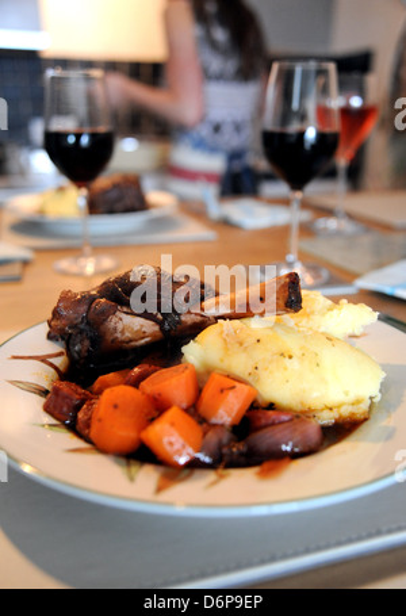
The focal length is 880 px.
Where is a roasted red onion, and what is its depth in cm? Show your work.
Pixel: (276, 443)
Opposite edges: (223, 458), (321, 429)
Size in the image = √((321 − 223)² + (458 − 429)²) = 102 px
True size ≈ 5.9 cm
Depth = focal length × true size / size in the image = 880 × 5.9 / 102 = 50.9 cm
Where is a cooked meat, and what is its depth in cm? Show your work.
Pixel: (168, 320)
Opposite edges: (49, 328), (298, 290)
Size in the image = √((298 − 49)² + (328 − 290)²) = 252 px
True size ≈ 16.7 cm
Depth = focal length × true size / size in the image = 880 × 16.7 / 252 = 58.3 cm
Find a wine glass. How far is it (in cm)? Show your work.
Pixel: (301, 140)
Opposite edges: (303, 61), (303, 286)
Size in the image = 286 − 61 = 225 px
True size ≈ 22.7 cm
Depth = focal length × true size / size in the image = 880 × 22.7 / 225 = 88.8 cm
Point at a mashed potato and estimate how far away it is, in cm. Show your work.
Pixel: (295, 362)
Opposite edges: (187, 344), (382, 379)
Size in the image = √((382 − 187)² + (379 − 344)²) = 198 px
True size ≈ 12.5 cm
Depth = focal length × true size / size in the image = 880 × 12.5 / 198 = 55.6 cm
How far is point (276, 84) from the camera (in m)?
0.895
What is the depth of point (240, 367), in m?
0.552
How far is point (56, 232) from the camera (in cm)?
106.2
